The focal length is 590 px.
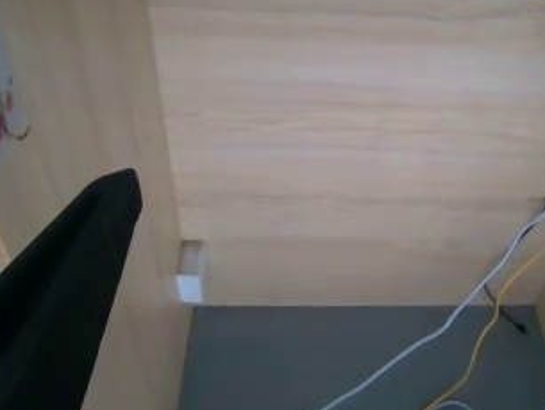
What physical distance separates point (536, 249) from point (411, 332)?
1.006 feet

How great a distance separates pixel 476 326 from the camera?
48.57 inches

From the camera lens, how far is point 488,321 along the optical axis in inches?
48.79

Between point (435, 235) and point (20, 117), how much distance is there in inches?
32.17

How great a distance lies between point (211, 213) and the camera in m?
1.065

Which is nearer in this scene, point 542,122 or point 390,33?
point 390,33

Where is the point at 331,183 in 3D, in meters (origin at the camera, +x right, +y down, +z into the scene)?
(0.101, -0.033, 1.011)

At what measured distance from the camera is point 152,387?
3.092 ft

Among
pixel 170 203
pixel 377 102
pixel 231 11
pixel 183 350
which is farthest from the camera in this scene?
pixel 183 350

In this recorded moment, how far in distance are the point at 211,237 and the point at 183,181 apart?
0.495 feet

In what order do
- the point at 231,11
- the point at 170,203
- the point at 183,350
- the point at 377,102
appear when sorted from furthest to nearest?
1. the point at 183,350
2. the point at 170,203
3. the point at 377,102
4. the point at 231,11

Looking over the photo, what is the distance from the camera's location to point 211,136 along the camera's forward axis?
93.5 cm

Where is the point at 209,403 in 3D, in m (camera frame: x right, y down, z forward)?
(-0.118, 0.384, 1.147)

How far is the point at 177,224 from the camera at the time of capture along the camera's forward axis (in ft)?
3.464

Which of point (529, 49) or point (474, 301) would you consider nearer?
point (529, 49)

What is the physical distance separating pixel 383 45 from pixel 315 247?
1.455 feet

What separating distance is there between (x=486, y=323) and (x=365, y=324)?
0.264 meters

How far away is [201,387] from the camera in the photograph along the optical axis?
3.823 ft

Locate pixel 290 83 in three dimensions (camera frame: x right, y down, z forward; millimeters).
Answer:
(27, -173, 864)

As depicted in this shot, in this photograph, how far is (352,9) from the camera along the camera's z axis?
0.785 m

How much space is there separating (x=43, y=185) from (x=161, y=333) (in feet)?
1.683

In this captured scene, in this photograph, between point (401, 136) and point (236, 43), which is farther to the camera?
point (401, 136)

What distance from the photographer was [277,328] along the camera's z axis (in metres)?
1.240
